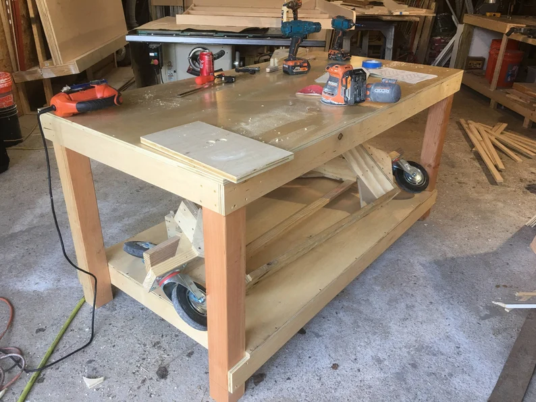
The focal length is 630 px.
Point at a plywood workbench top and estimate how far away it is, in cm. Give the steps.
Pixel: (241, 117)
Edges: (48, 137), (457, 90)
Size in the image = sqrt((457 - 48)^2 + (137 - 90)^2) = 412 px
Physical size: about 173.7 cm
Depth = focal length * physical size / size in the image = 630 * 173.7 / 412 = 265.6 cm
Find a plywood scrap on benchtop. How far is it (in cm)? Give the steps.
Pixel: (218, 151)
Edges: (141, 137), (292, 158)
Size in the image = sqrt((292 - 141)^2 + (158 - 137)^2) = 152 px
Physical size: about 55.2 cm
Depth = focal length * physical size / size in the image = 630 * 55.2 / 152 = 228.8 cm
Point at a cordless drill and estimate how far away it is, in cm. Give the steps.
Pixel: (295, 42)
Edges: (293, 75), (300, 21)
Size in the image = sqrt((300 - 293)^2 + (75 - 21)^2) = 54 px
Physical size: about 30.7 cm
Depth = focal length * physical size / size in the image = 630 * 30.7 / 54 = 358.2 cm
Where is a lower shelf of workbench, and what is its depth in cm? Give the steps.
Pixel: (296, 278)
Edges: (158, 313), (433, 202)
Size in the image = sqrt((433 - 158)^2 + (313 - 202)^2) = 297 px
Physical size: about 146.7 cm
Depth = focal length * physical size / size in the image = 630 * 146.7 / 297 = 311.2 cm
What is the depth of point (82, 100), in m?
2.65
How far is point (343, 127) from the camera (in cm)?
264.3
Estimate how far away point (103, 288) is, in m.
3.15
